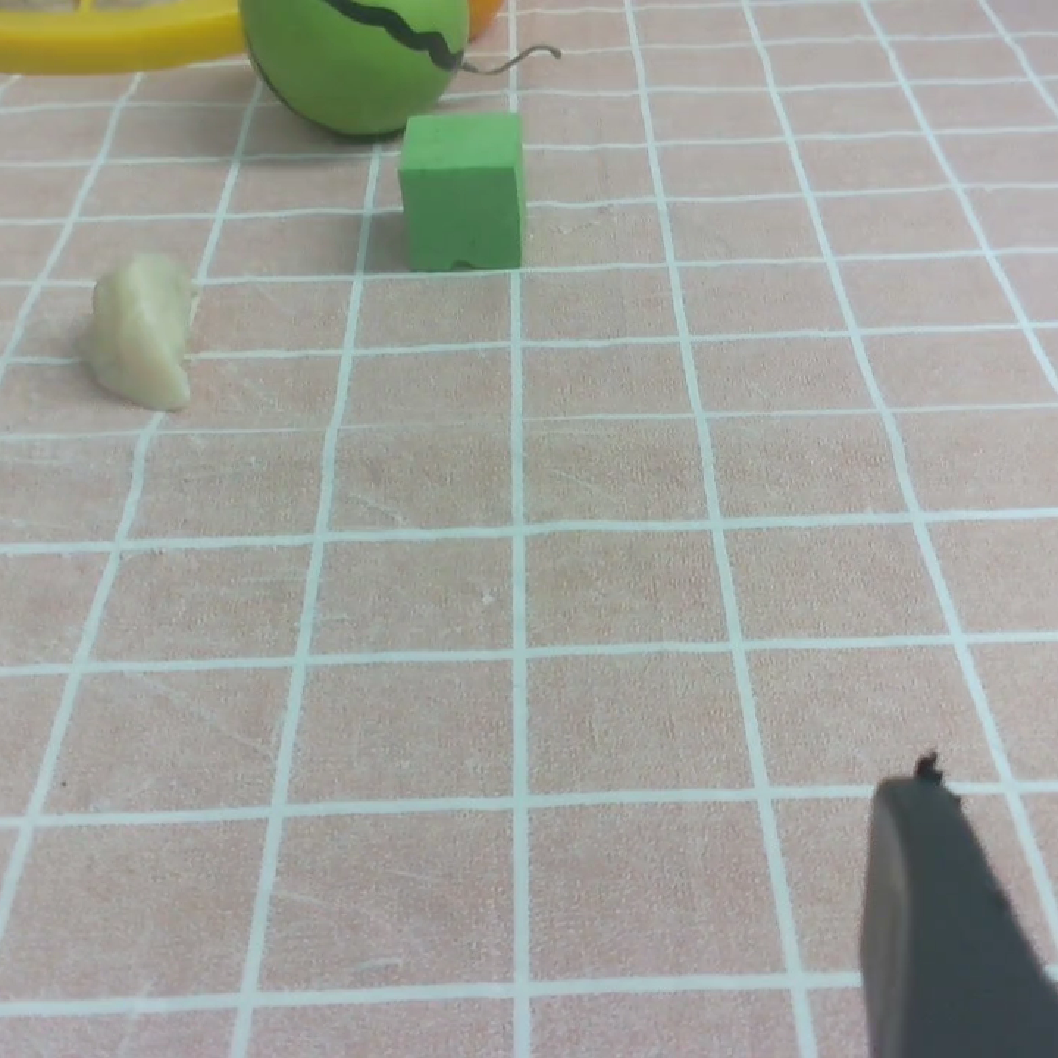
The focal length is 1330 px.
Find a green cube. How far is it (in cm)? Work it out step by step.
Position in the image: (462, 149)
Opposite edges: (460, 113), (464, 267)
Span in pixels = √((464 - 460)² + (267 - 113)²) = 154 px
True span ≈ 4.5 cm
Distance = focal length · true span / span in pixels = 1330 · 4.5 / 154 = 38.9 cm
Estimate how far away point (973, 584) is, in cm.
30.2
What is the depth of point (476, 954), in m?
0.239
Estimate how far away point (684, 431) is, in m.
0.345
